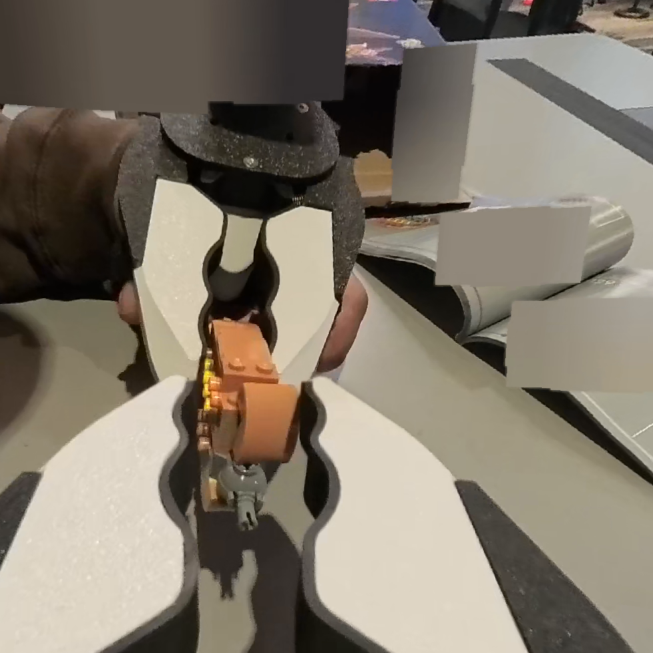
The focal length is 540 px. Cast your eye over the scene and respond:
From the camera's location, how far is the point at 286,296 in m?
0.193

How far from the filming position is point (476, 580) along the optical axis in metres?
0.075

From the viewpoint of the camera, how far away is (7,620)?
5.8 centimetres

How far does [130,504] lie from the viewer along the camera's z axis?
3.15 inches

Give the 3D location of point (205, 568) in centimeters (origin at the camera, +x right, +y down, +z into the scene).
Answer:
(-4.8, 9.5, 19.2)

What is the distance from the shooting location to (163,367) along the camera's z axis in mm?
170

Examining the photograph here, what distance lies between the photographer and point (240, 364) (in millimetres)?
149

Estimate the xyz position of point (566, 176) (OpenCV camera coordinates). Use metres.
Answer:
(0.186, -0.114, 0.494)

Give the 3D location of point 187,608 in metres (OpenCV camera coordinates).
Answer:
(-0.019, 0.038, 0.065)

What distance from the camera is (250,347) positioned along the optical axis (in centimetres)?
16.2

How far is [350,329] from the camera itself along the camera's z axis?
9.71 inches

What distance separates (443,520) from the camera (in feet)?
0.282
